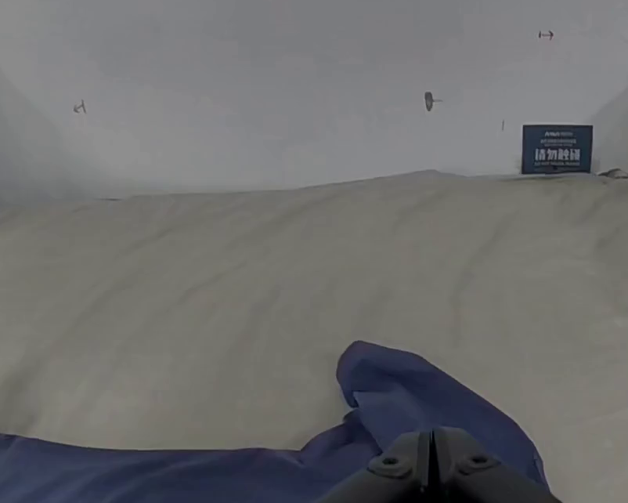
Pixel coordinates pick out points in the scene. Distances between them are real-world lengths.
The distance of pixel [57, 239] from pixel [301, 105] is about 65 centimetres.
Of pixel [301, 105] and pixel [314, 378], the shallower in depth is pixel [314, 378].
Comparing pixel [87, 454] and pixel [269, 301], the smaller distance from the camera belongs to pixel [87, 454].
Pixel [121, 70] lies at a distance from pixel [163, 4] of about 21 centimetres.
